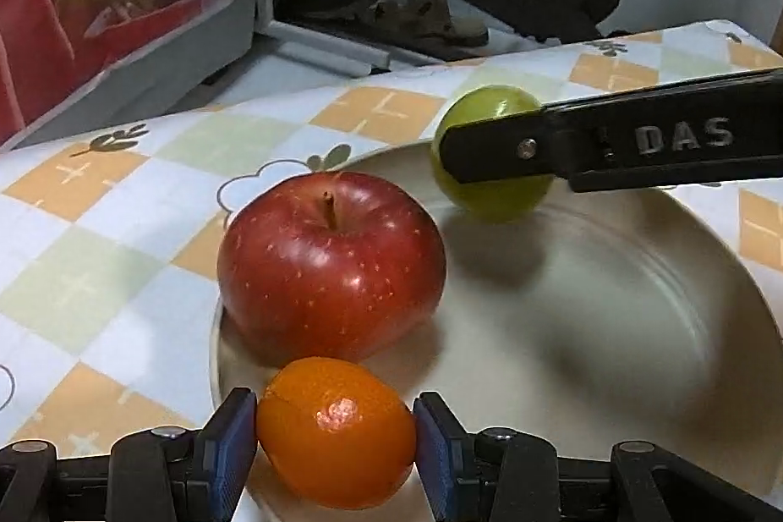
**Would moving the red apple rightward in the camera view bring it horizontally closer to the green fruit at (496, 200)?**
Yes

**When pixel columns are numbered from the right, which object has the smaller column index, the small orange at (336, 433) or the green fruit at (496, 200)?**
The green fruit

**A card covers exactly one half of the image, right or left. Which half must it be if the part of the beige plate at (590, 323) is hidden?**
Right

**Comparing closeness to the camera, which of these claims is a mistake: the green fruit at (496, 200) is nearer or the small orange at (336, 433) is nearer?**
The green fruit is nearer

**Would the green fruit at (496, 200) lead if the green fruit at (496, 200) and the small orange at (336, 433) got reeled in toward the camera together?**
No

